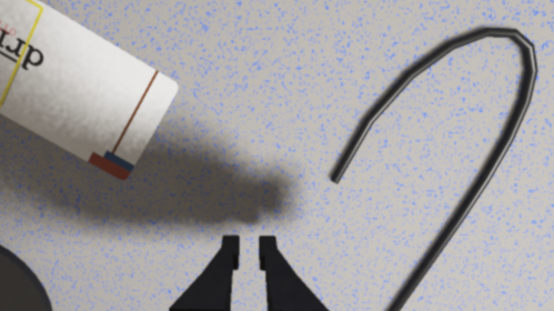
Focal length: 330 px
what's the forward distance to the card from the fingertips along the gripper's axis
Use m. about 0.012 m
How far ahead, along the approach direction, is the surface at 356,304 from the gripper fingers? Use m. about 0.017 m
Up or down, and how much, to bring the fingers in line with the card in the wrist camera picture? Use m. up 0.069 m
